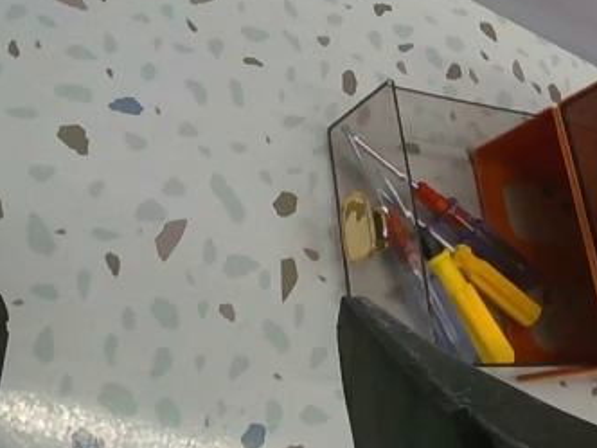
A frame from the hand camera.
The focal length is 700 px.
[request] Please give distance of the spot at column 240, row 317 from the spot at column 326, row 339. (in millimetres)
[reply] approx. 56 millimetres
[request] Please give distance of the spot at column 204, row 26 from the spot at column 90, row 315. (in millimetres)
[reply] approx. 199 millimetres
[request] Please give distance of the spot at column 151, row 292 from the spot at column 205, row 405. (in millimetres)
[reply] approx. 64 millimetres
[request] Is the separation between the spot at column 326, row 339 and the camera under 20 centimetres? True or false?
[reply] false
